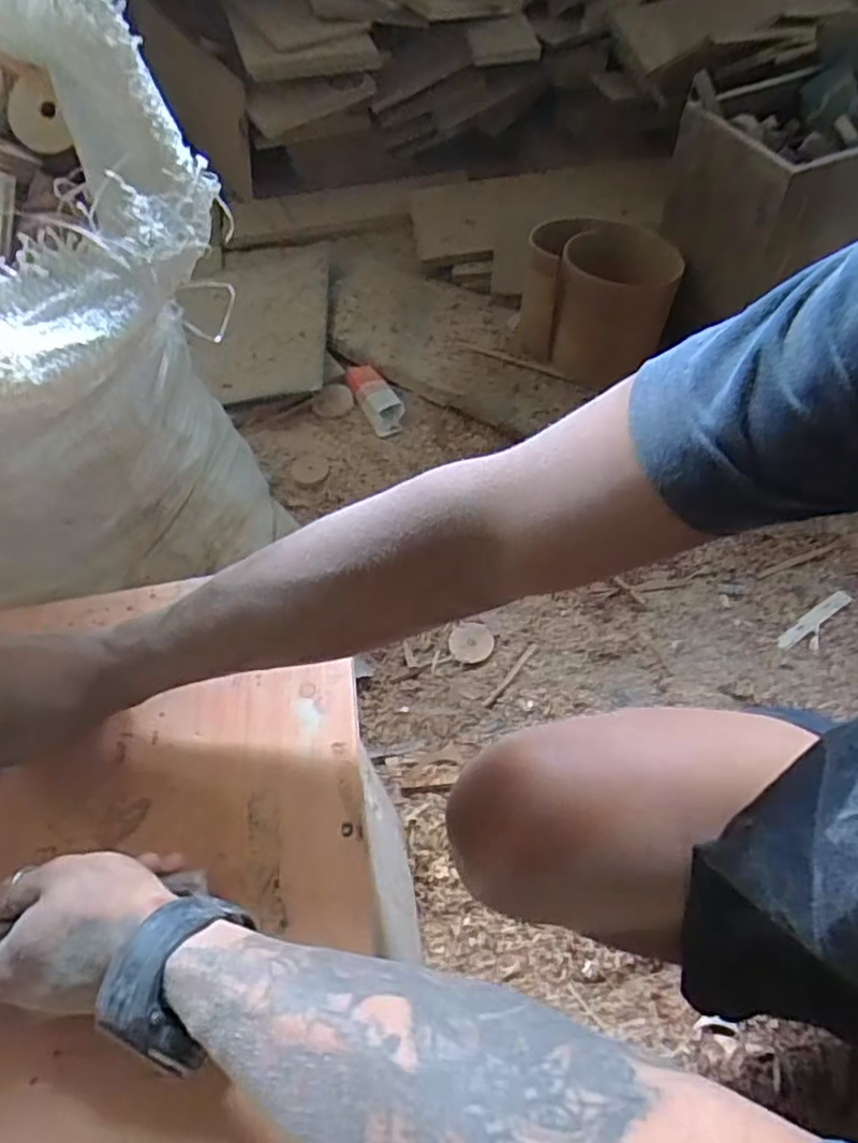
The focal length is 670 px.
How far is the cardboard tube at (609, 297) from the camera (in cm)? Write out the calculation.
Endpoints: (600, 224), (600, 391)
Actual size ≈ 22.8 cm
Apparent size = 391 - 224 = 167 px
Depth = focal length × actual size / apparent size = 670 × 22.8 / 167 = 91.5 cm
